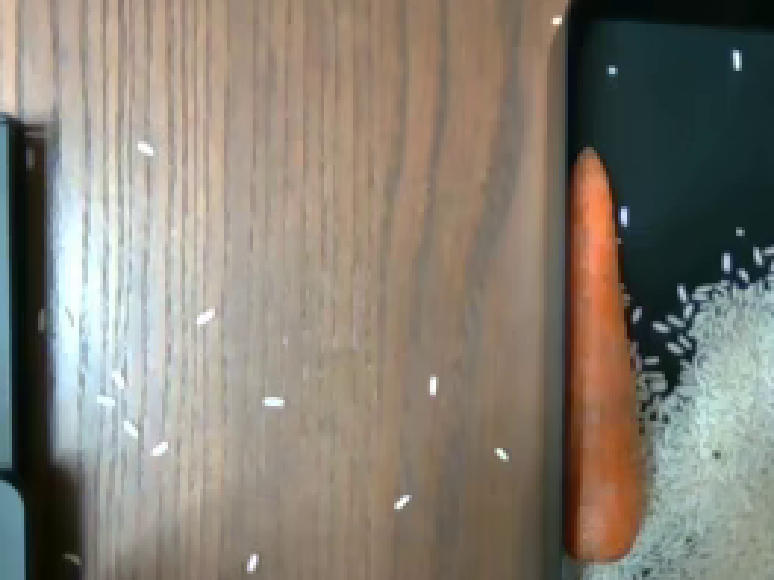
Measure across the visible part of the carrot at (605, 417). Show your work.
Physical size: about 12.6 cm
Edge pixels: (604, 561), (608, 178)
Apparent size = sqrt((608 - 604)^2 + (561 - 178)^2) = 383 px
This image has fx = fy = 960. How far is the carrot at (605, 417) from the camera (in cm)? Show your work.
Distance from the camera = focal length * physical size / apparent size = 960 * 12.6 / 383 = 31.6 cm
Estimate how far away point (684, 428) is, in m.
0.339
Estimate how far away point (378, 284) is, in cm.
31.7
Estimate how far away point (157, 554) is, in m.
0.310
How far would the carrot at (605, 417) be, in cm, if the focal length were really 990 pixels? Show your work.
Distance from the camera = focal length * physical size / apparent size = 990 * 12.6 / 383 = 32.6 cm
